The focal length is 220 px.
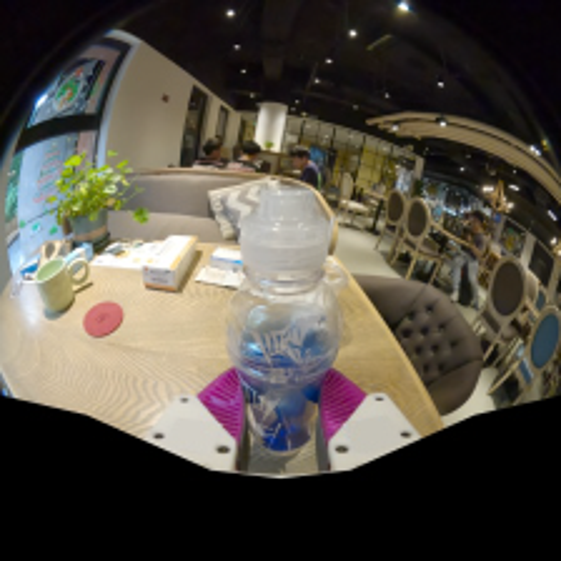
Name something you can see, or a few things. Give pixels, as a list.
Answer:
- potted plant [91, 191]
- clear plastic water bottle [284, 301]

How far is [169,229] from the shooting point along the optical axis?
45.69 inches

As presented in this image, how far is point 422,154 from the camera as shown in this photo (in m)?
4.832

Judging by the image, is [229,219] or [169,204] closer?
[229,219]

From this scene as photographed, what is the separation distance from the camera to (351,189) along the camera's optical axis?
3.632 meters

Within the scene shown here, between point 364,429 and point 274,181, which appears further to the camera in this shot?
point 274,181

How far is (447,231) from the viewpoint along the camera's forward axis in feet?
6.903

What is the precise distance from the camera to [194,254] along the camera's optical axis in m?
0.495

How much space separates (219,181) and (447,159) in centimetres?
673.7

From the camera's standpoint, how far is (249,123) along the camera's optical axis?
5.194 meters

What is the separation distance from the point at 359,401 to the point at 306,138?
21.681 ft

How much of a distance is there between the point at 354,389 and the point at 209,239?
1159mm

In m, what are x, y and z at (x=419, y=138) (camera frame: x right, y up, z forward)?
(3.965, 4.043, 4.291)

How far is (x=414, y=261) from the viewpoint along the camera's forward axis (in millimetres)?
2264

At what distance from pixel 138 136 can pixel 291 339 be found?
2637mm

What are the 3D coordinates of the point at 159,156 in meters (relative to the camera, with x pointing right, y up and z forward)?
(-1.610, 1.609, 2.185)

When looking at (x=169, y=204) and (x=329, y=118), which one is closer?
(x=169, y=204)

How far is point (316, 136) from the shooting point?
5.234m
